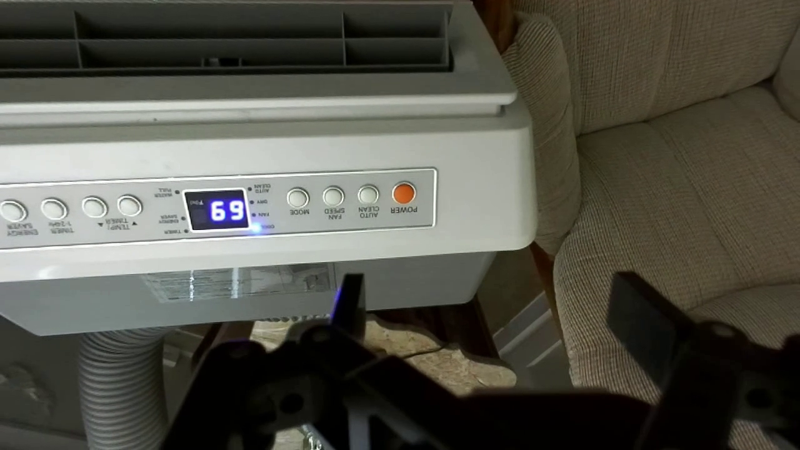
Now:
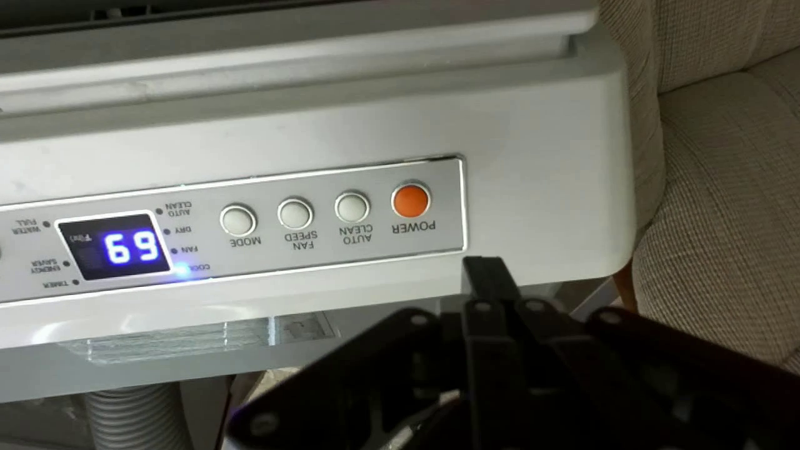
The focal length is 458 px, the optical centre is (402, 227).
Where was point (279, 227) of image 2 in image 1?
[322, 204]
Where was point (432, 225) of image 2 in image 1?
[415, 209]
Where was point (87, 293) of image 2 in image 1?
[192, 239]
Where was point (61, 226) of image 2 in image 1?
[186, 194]
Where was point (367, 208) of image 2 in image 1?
[377, 196]
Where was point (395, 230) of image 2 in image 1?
[392, 211]
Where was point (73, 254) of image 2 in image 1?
[189, 212]
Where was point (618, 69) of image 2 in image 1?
[527, 125]
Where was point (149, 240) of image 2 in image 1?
[239, 206]
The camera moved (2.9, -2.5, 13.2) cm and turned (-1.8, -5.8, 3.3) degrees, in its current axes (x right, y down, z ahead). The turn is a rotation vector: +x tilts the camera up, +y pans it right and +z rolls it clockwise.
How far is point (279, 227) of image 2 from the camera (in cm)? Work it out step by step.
Match in image 1: (322, 204)
Lens distortion: small
Without the rotation = (322, 204) rotated by (1.8, 5.8, -3.3) degrees = (367, 193)
Parallax in x = 367 − 279 = 88 px
Pixels from centre = 367 − 402 = -35 px
Depth = (focal length × move right − pixels from centre × move ahead) ÷ parallax = (458 × 2.9 − (-35) × 13.2) ÷ 88 = (1328.2 − (-462)) ÷ 88 = 1790.2 ÷ 88 = 20.3 cm
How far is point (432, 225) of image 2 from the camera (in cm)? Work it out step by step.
Match in image 1: (415, 209)
Lens distortion: small
Without the rotation = (415, 209) rotated by (1.8, 5.8, -3.3) degrees = (460, 192)
Parallax in y = 192 − 225 = -33 px
Pixels from centre = 192 − 227 = -35 px
Depth = (focal length × move down − pixels from centre × move ahead) ÷ parallax = (458 × (-2.5) − (-35) × 13.2) ÷ (-33) = (-1145 − (-462)) ÷ (-33) = -683 ÷ (-33) = 20.7 cm
